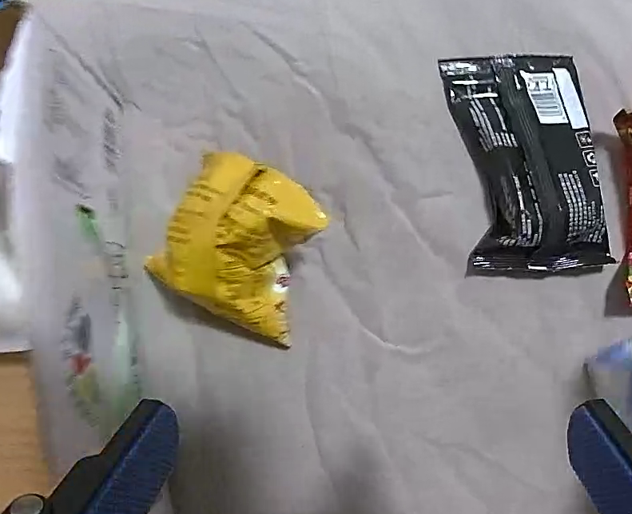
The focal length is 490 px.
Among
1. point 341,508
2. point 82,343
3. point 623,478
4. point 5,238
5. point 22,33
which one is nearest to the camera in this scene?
point 623,478

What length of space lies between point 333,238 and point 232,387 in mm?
85

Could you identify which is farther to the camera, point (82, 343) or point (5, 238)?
point (5, 238)

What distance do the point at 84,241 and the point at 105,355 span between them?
1.71 inches

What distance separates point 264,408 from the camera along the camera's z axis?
0.736ft

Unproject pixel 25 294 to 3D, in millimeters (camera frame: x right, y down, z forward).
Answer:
(-83, 10, 122)

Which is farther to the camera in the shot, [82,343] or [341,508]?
[341,508]

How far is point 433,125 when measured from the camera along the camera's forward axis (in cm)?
23.3

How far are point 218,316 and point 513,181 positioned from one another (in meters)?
0.157

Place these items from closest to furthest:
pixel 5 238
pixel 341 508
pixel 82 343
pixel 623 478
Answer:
pixel 623 478 → pixel 82 343 → pixel 5 238 → pixel 341 508

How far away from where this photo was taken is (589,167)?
0.225 meters

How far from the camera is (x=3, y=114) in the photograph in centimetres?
12.2

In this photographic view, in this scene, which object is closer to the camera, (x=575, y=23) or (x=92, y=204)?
(x=92, y=204)

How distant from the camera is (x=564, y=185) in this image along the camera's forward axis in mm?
224

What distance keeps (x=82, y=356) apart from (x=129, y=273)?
0.073 meters

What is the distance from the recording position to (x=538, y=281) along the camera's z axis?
23.1cm

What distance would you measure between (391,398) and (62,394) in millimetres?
150

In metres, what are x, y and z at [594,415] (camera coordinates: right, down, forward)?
(0.060, 0.035, 0.091)

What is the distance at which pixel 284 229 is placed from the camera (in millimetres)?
191

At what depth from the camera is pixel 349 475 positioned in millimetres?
222

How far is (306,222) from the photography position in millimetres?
190

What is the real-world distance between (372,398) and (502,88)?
171 mm

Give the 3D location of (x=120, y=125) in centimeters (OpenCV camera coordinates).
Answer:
(-9.9, -6.5, 22.7)
